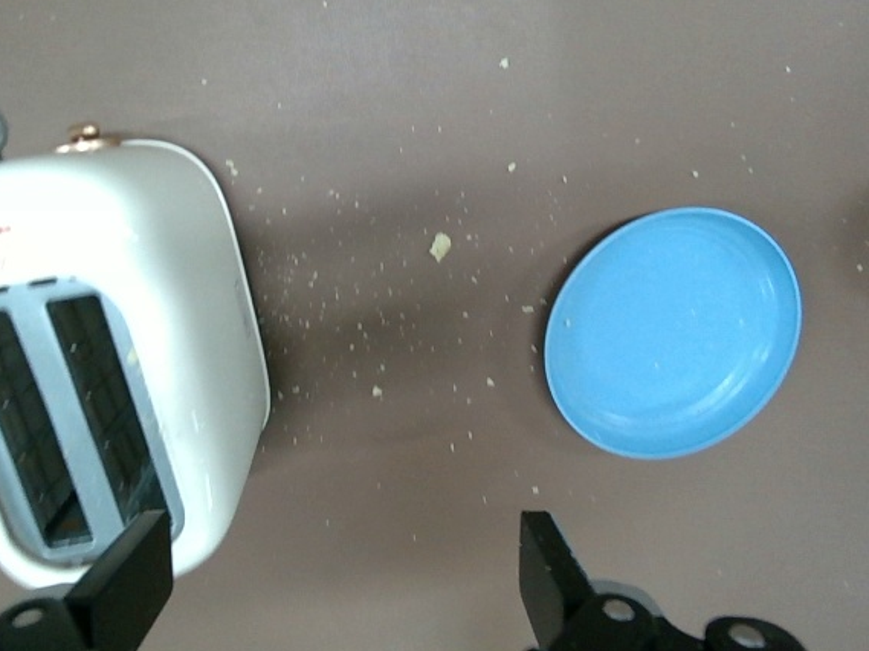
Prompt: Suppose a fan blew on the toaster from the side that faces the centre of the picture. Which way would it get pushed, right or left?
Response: Left

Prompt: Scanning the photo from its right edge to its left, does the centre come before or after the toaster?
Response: Before

